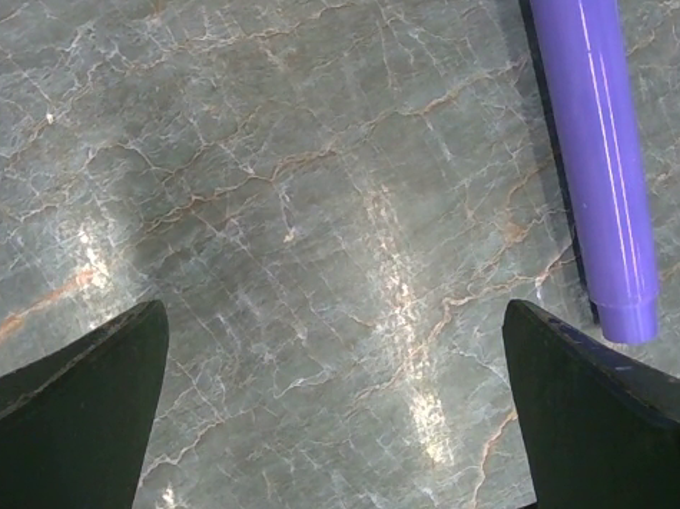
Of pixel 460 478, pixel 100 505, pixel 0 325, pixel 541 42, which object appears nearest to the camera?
pixel 100 505

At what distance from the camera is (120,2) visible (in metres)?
0.245

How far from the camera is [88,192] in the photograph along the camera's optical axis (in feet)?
0.816

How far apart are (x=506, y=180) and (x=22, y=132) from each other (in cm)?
20.8

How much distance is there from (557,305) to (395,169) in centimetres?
10.6

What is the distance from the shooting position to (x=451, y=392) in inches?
11.56

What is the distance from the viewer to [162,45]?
250 millimetres

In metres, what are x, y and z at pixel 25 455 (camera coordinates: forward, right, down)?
(0.081, -0.041, 0.026)

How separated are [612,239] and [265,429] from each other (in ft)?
0.575

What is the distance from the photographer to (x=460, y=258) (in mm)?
288

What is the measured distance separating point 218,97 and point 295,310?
0.317 feet

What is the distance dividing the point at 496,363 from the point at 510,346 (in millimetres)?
158

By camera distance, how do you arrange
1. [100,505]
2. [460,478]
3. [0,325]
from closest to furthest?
[100,505] < [0,325] < [460,478]

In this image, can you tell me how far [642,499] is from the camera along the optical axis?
8.4cm

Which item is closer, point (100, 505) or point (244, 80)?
point (100, 505)

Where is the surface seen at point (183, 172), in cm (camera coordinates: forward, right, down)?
(25.6, -6.5, -3.4)

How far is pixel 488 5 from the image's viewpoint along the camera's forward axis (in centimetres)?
27.9

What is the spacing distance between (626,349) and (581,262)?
5.2 cm

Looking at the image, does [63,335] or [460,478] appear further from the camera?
[460,478]

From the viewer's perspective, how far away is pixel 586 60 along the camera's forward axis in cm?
25.8

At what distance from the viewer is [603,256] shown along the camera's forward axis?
27.9cm

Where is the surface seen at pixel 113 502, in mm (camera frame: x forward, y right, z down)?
(113, -41, 45)

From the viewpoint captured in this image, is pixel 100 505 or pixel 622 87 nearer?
pixel 100 505
